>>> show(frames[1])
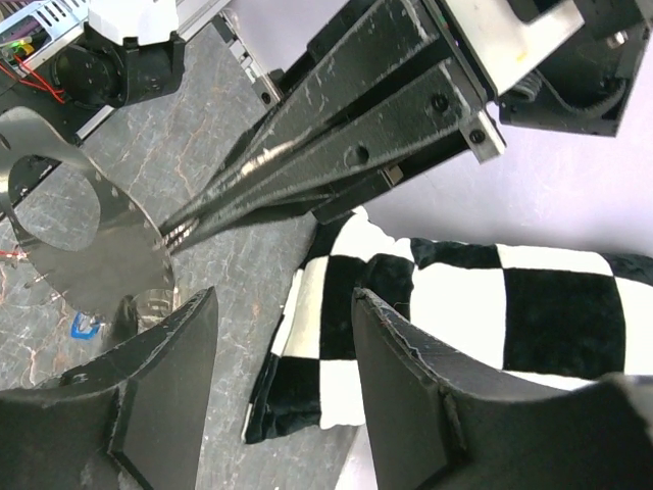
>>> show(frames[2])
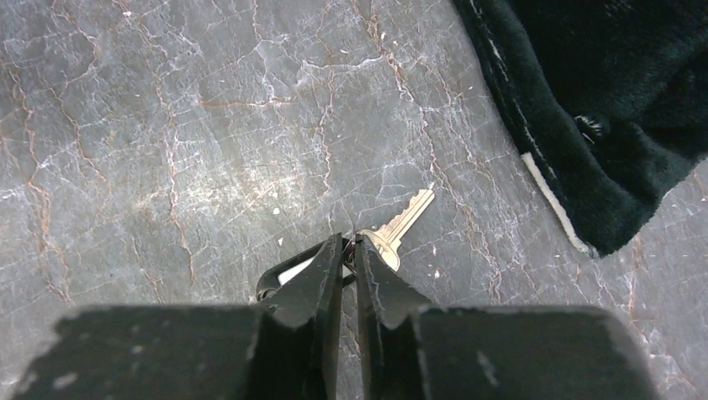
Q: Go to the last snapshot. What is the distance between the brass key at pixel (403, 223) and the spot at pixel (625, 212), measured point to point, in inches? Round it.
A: approximately 4 inches
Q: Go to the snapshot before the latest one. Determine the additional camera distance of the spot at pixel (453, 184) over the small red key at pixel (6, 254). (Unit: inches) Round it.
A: approximately 15 inches
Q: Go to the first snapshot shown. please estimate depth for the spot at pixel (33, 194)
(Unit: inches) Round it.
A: approximately 17 inches
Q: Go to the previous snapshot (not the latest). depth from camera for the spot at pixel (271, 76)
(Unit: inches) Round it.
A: approximately 9 inches
